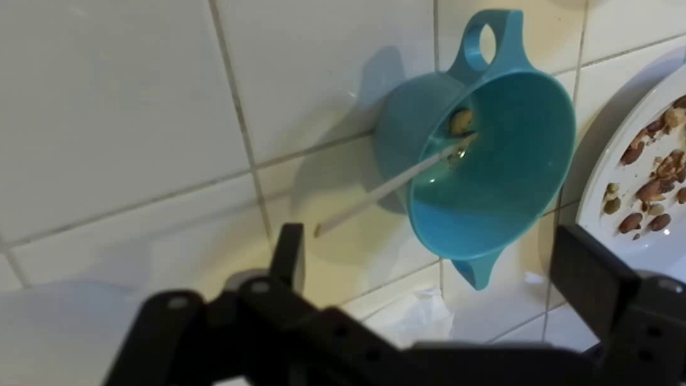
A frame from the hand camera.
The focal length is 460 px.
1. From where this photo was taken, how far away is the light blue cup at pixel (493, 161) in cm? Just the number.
26.7
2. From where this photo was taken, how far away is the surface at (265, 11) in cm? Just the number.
20.2
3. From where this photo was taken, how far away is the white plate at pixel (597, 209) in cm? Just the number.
35.1
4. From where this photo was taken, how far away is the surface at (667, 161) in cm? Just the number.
37.2
